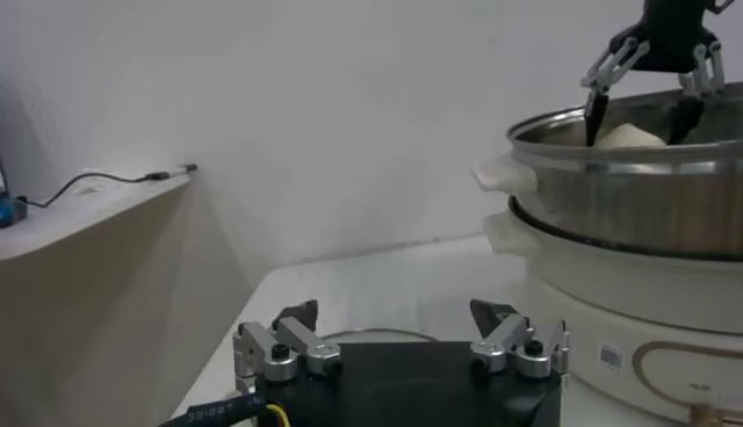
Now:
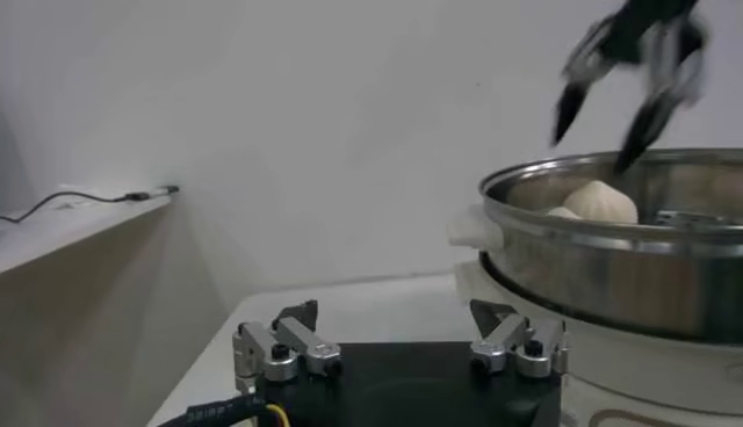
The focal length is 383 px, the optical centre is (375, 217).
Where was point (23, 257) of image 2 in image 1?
[60, 231]
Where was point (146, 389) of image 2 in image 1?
[179, 364]
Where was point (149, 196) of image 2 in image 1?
[169, 175]
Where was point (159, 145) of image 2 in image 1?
[175, 123]
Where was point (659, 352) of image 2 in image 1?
[703, 276]
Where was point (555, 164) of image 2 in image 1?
[583, 111]
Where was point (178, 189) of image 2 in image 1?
[196, 167]
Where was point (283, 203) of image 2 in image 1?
[301, 174]
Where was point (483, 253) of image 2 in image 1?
[513, 201]
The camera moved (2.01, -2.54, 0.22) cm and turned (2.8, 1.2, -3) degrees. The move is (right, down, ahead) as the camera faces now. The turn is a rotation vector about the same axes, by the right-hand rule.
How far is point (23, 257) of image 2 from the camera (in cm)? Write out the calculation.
Same point in image 1: (60, 231)
Lens distortion: small
Corrected for the turn = (60, 231) rotated by (-2.8, -1.2, 3) degrees = (45, 233)
Disparity in y = 233 - 257 = -24 px
Pixels from centre = 233 - 217 = 16 px
Depth = (focal length * move down - pixels from centre * move ahead) / disparity = (383 * (-2.54) - 16 * 0.22) / (-24) = (-972.82 - 3.52) / (-24) = -976.34 / (-24) = 40.7 cm
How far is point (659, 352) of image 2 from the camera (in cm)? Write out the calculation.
Same point in image 1: (703, 276)
Lens distortion: small
Corrected for the turn = (703, 276) rotated by (-2.8, -1.2, 3) degrees = (688, 311)
Disparity in y = 311 - 352 = -41 px
Pixels from centre = 311 - 217 = 94 px
Depth = (focal length * move down - pixels from centre * move ahead) / disparity = (383 * (-2.54) - 94 * 0.22) / (-41) = (-972.82 - 20.68) / (-41) = -993.5 / (-41) = 24.2 cm
